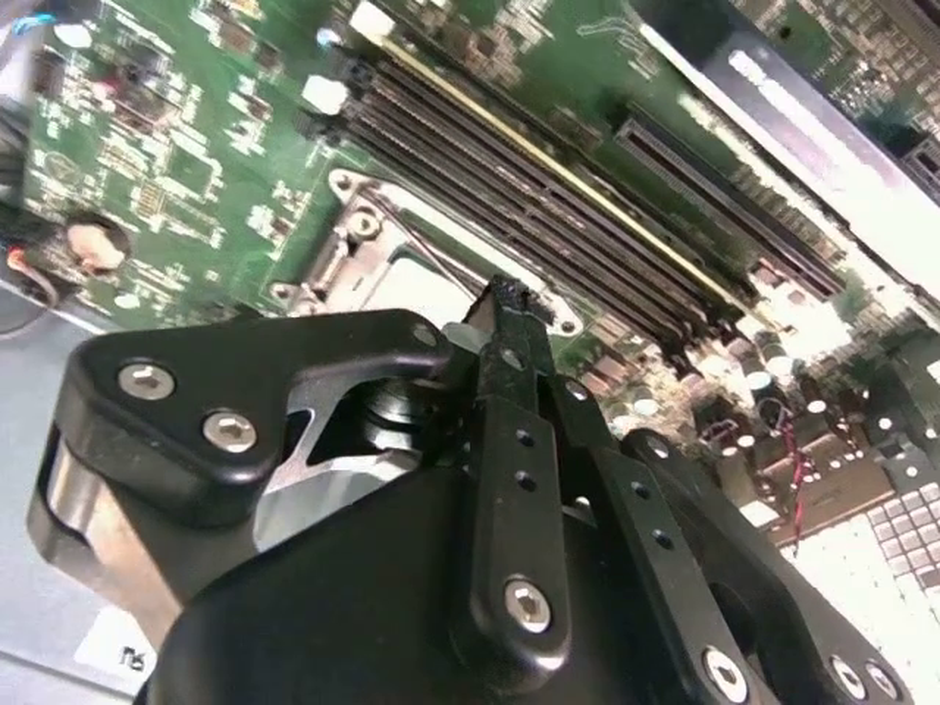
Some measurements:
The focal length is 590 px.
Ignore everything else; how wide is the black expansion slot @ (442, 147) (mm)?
Close to 26 mm.
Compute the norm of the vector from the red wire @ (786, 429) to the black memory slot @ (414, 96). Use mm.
Around 171 mm.
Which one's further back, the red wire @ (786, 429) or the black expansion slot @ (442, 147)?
The red wire lies farther out.
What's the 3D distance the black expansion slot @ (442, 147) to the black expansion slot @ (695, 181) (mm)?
About 74 mm.
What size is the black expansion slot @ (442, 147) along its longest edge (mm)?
About 135 mm.
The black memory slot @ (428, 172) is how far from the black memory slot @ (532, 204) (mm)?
My estimate is 34 mm.
